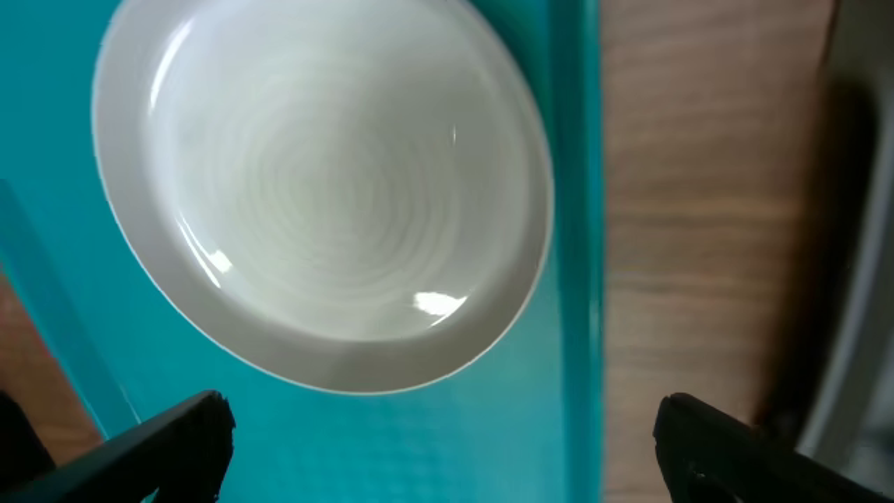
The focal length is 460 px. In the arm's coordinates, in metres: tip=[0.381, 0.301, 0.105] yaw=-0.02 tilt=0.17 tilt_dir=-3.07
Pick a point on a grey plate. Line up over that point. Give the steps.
Grey plate: at (321, 182)
Spot straight below the gripper: (485, 236)
Offset right in the picture ≈ -0.068 m
Offset up in the picture ≈ 0.017 m
Picture right, in the arm's axes = (cos(yaw), sin(yaw)) = (cos(-0.02), sin(-0.02)) = (1.000, -0.020)
Picture up, in the arm's axes = (-sin(yaw), cos(yaw)) = (0.020, 1.000)
Move = offset right * picture right + offset up * picture up = -0.068 * (1.000, -0.020) + 0.017 * (0.020, 1.000) = (-0.068, 0.018) m
New position = tip + move = (0.381, 0.301) + (-0.068, 0.018) = (0.313, 0.319) m
Distance to move = sqrt((-0.068)^2 + 0.018^2) = 0.070 m
Already lined up (within 0.02 m)? 0.070 >= 0.02, so no
